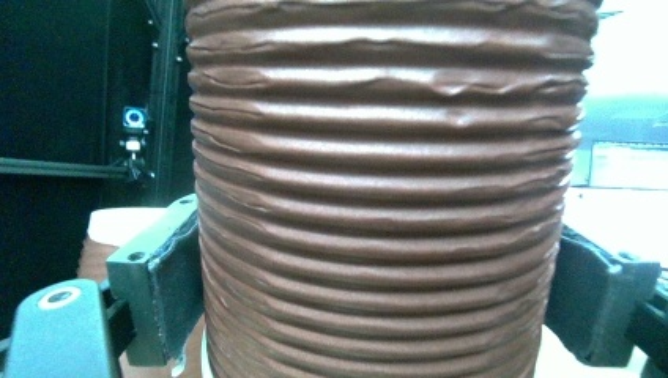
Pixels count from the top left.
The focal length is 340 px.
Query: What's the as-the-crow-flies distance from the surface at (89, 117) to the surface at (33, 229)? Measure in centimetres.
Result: 38.5 centimetres
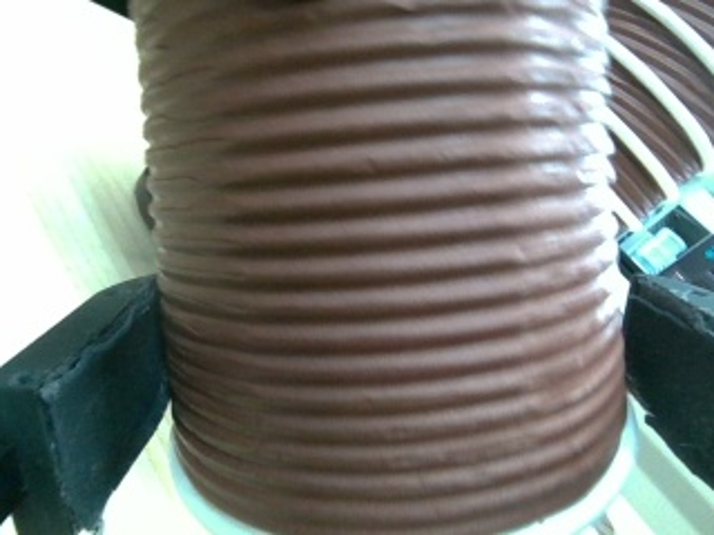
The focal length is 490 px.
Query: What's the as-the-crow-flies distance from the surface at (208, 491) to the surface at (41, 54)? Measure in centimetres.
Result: 31.7 centimetres
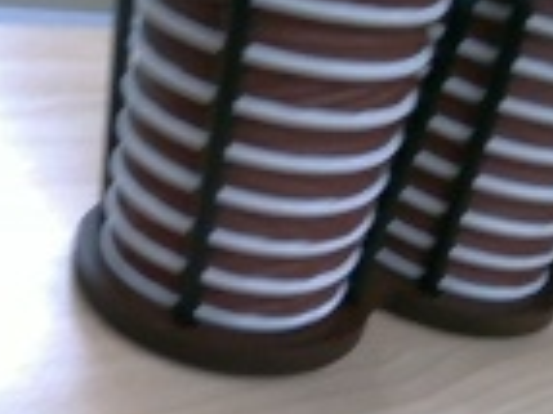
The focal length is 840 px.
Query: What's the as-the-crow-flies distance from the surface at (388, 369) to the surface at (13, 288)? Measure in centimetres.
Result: 12.9 centimetres
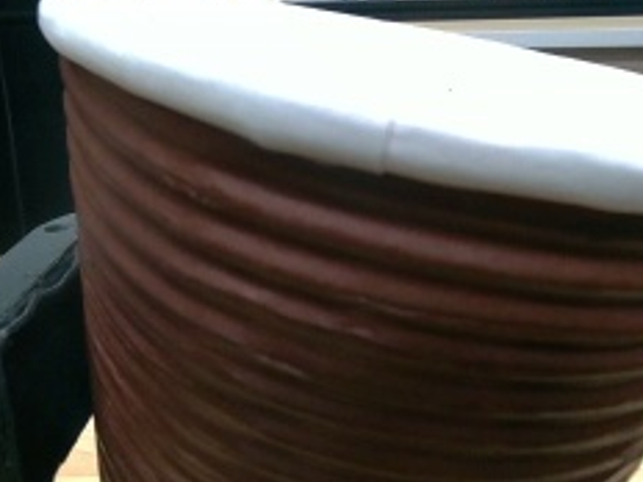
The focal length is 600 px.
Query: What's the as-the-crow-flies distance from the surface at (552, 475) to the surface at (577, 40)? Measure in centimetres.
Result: 145.2 centimetres
